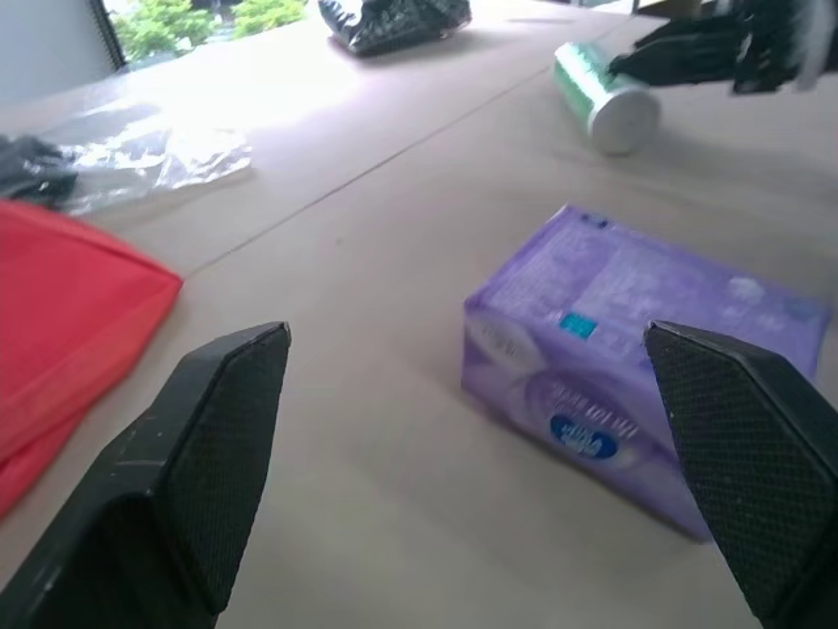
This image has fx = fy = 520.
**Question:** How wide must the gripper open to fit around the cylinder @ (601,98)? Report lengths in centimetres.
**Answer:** 4.9

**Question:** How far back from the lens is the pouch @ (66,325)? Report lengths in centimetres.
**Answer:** 24.4

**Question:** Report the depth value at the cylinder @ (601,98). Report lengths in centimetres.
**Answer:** 39.4

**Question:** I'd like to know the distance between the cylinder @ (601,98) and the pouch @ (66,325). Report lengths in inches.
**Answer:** 15.1

